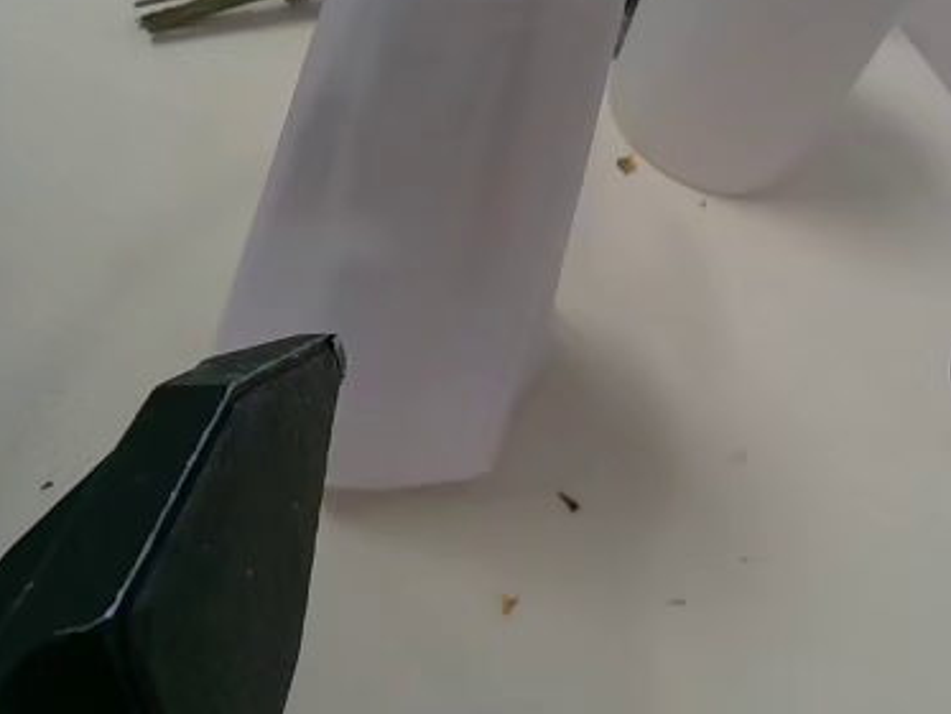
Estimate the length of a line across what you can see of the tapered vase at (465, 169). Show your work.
Real size: about 5.5 cm
Edges: (289, 114), (576, 205)
Apparent size = sqrt((576 - 289)^2 + (205 - 114)^2) = 301 px
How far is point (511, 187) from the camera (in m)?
0.176
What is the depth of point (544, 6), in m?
0.154
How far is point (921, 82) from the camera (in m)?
0.431
